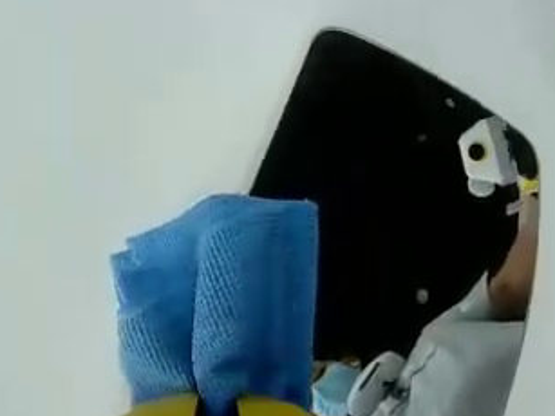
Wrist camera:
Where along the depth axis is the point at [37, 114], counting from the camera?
15.7 centimetres
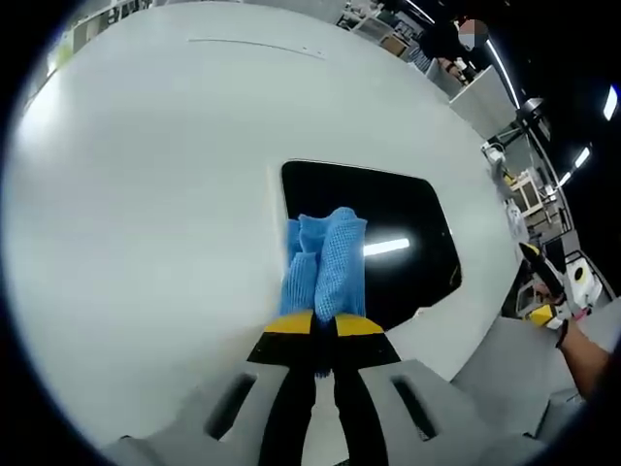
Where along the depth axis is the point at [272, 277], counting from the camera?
13.9 centimetres
